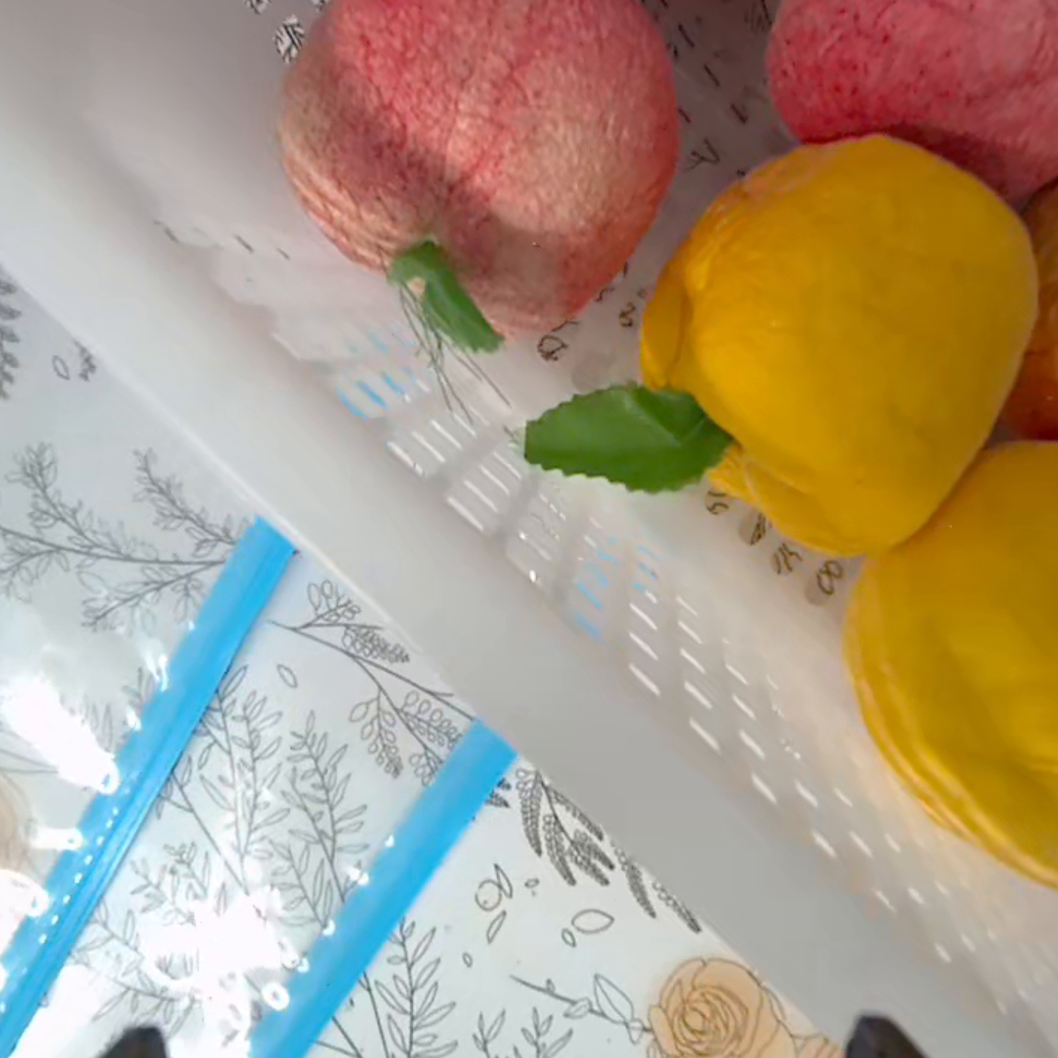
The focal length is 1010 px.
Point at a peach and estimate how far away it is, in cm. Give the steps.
Location: (852, 331)
Edges: (741, 470), (963, 169)
Span in the image = √((963 - 741)² + (470 - 169)²) = 374 px
Real span ≈ 5.6 cm
Depth = focal length · real span / span in the image = 1010 · 5.6 / 374 = 15.1 cm
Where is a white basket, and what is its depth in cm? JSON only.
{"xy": [132, 225], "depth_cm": 12.2}
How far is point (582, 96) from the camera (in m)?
0.158
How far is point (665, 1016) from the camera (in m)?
0.225
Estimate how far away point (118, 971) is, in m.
0.222
